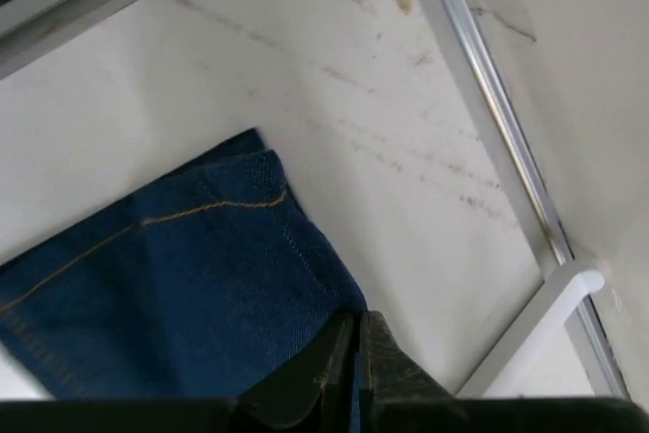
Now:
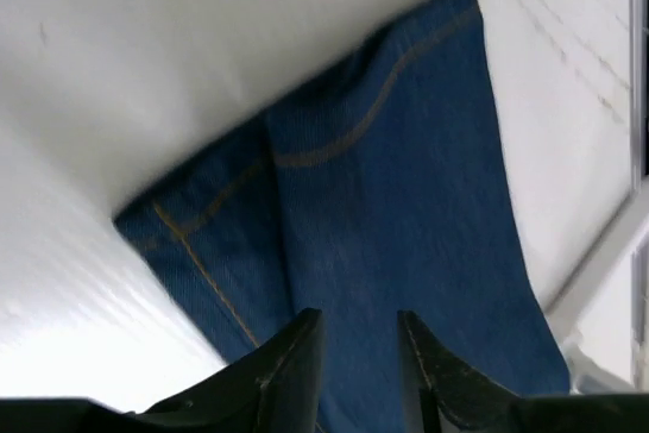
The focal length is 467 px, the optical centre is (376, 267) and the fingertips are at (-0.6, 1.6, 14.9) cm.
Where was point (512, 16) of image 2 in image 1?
[324, 142]
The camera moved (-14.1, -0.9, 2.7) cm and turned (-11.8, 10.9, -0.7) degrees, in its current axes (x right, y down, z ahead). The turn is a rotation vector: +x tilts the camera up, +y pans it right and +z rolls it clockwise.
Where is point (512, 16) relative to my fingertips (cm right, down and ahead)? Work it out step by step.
In image 1: (324, 142)
Lens distortion: small
Corrected for the turn = (324, 142) rotated by (11.8, -10.9, 0.7) degrees = (224, 22)
Parallax in x = 224 - 512 = -288 px
Pixels from centre = 224 - 376 = -152 px
Depth = (focal length * move right - pixels from centre * move ahead) / parallax = (467 * (-14.1) - (-152) * 2.7) / (-288) = (-6584.7 - (-410.4)) / (-288) = -6174.3 / (-288) = 21.4 cm
Right of the camera = (x - centre x) * depth / focal length = (512 - 376) * 21.4 / 467 = 6.2 cm
Down from the camera = (y - centre y) * depth / focal length = (16 - 267) * 21.4 / 467 = -11.5 cm
Offset = (right, down, depth) - fingertips = (6.2, -11.5, 21.4) - (-0.6, 1.6, 14.9) = (6.8, -13.1, 6.5) cm
If I closed now, would that point be between the fingertips? no
